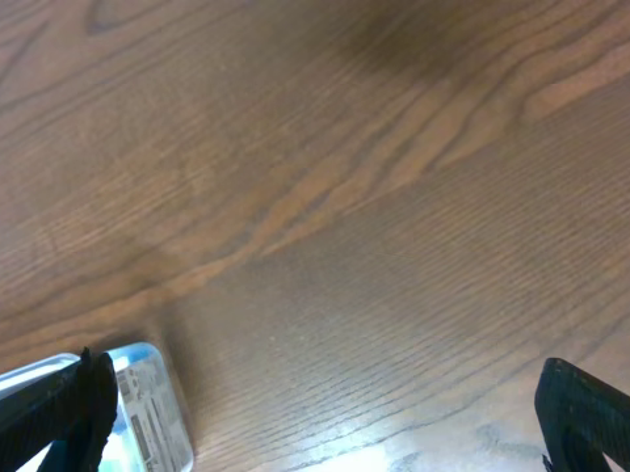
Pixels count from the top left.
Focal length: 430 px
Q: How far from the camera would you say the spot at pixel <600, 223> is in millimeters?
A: 285
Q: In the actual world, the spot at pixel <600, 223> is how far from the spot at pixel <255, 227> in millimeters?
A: 249
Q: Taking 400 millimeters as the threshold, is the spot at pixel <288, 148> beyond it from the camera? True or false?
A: false
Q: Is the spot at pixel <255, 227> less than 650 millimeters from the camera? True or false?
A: true
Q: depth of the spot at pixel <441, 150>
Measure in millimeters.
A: 310
